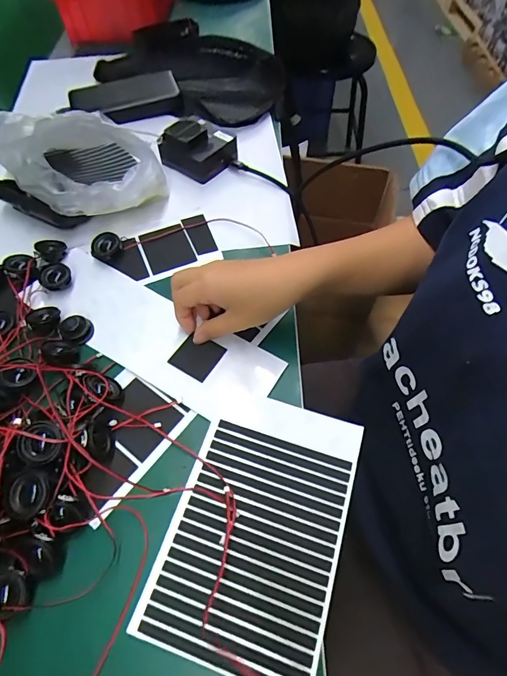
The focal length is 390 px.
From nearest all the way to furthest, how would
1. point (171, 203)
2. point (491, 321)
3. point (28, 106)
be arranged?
point (491, 321) → point (171, 203) → point (28, 106)

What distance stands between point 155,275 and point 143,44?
513 millimetres

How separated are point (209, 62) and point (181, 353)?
0.545 m

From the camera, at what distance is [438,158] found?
0.347 m

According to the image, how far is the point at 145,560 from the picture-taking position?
10.79 inches

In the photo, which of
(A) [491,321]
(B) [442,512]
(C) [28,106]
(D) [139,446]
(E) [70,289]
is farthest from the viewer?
(C) [28,106]

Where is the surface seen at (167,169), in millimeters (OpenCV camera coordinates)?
(-110, -217, 501)

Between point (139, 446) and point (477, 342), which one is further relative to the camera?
point (139, 446)

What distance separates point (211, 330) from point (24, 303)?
0.632ft

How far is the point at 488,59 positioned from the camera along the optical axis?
202.9 centimetres

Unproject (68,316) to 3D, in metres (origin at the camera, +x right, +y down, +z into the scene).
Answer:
(-0.177, -0.020, 0.372)

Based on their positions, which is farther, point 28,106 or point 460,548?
point 28,106

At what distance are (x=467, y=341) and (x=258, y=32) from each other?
2.744ft

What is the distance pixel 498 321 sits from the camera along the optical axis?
22.4 cm

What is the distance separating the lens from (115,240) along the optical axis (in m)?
0.403

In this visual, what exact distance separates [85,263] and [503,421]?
1.299 feet

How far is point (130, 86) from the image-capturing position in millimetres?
545

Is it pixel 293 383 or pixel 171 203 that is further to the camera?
pixel 171 203

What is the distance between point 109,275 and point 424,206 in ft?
1.027

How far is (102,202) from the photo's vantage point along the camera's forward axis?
410 millimetres

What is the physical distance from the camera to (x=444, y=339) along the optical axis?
253 millimetres

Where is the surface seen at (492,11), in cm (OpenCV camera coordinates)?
(127.0, -173.7, 207.1)

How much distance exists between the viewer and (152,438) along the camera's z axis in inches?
12.55
